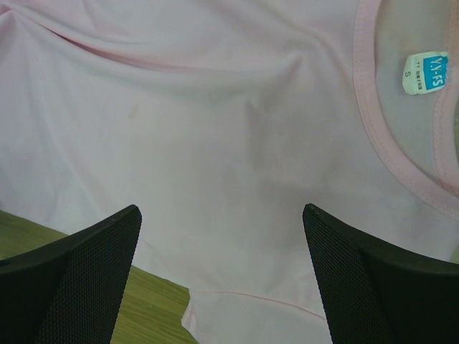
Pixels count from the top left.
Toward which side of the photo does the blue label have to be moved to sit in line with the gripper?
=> Left.
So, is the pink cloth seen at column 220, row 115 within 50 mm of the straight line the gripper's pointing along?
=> Yes.
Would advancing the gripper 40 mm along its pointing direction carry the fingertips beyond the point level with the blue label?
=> No.
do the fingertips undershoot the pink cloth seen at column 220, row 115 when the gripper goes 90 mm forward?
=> Yes.
